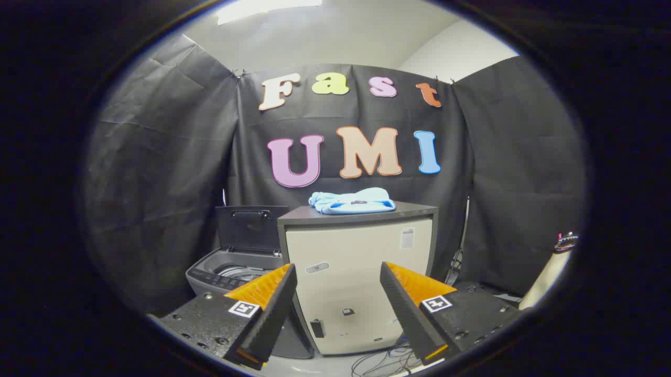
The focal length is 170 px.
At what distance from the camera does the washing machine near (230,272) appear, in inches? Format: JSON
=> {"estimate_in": 20.5}
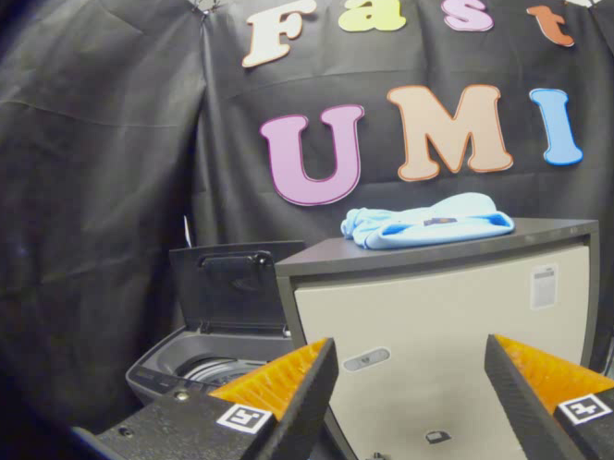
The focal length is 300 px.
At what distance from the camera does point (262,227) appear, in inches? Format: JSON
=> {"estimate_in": 36.1}
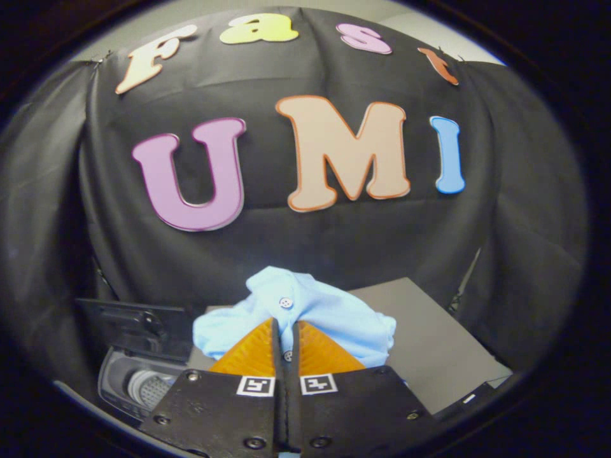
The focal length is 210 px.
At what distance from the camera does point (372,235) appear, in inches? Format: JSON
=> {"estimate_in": 22.3}
